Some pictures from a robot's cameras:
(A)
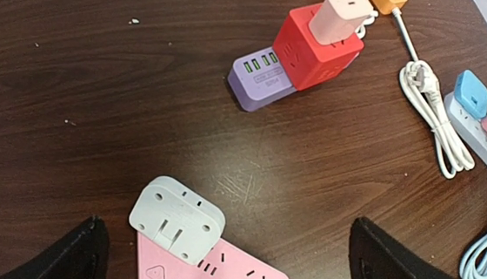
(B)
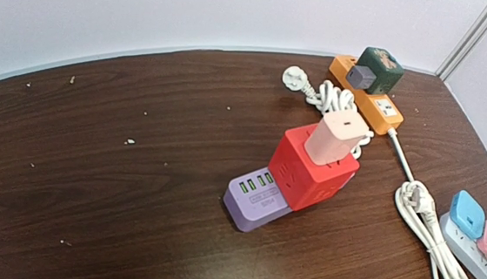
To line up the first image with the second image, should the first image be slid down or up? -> down
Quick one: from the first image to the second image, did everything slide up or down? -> down
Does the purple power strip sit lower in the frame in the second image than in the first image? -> yes
